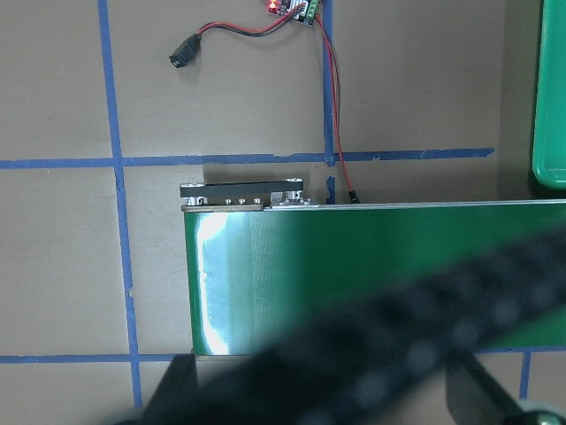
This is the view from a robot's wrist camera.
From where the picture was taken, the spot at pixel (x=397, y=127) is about 18.1 in away.
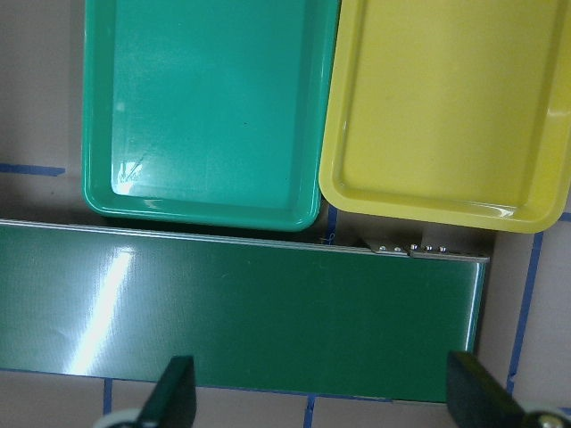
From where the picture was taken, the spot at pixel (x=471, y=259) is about 15.9 in away.
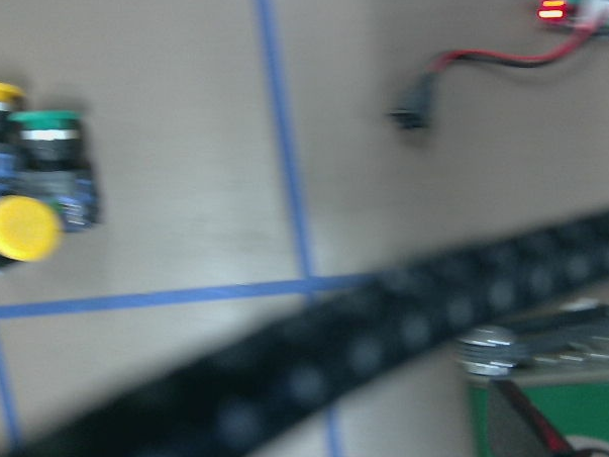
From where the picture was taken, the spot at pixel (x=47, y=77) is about 12.6 in away.
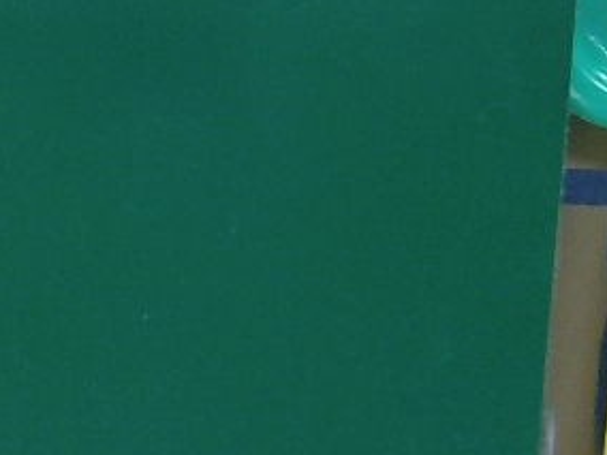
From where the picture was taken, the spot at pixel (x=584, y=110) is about 9.8 in away.
